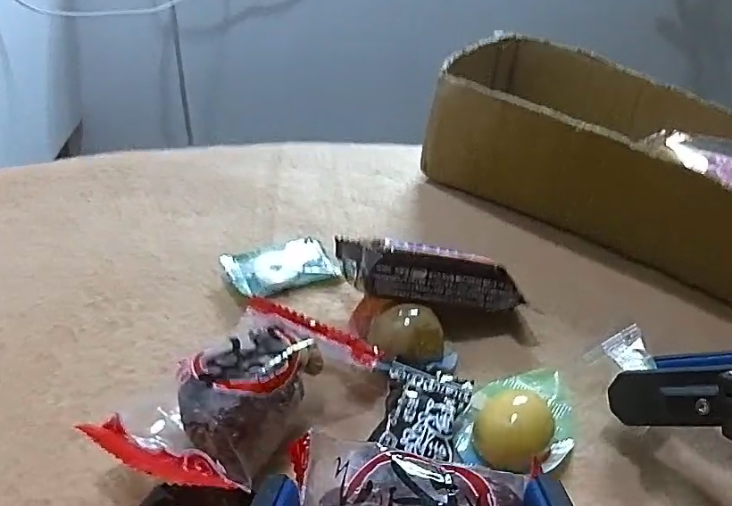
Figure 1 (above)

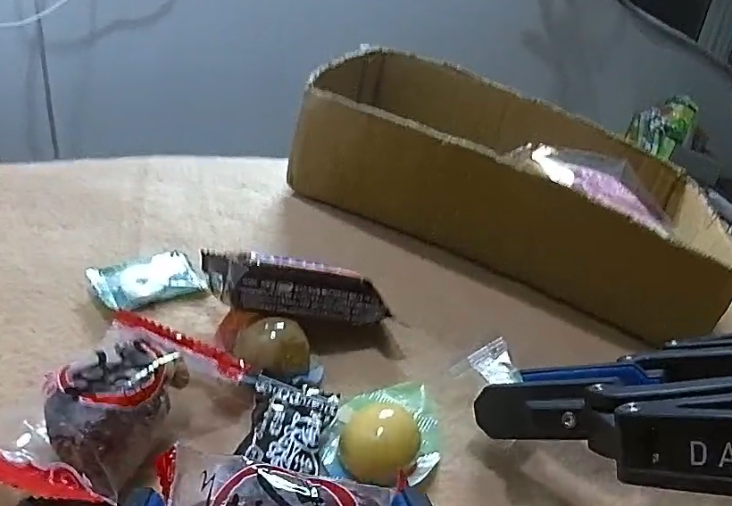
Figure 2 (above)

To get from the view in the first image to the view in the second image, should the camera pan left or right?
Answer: right
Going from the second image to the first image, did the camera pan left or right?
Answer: left
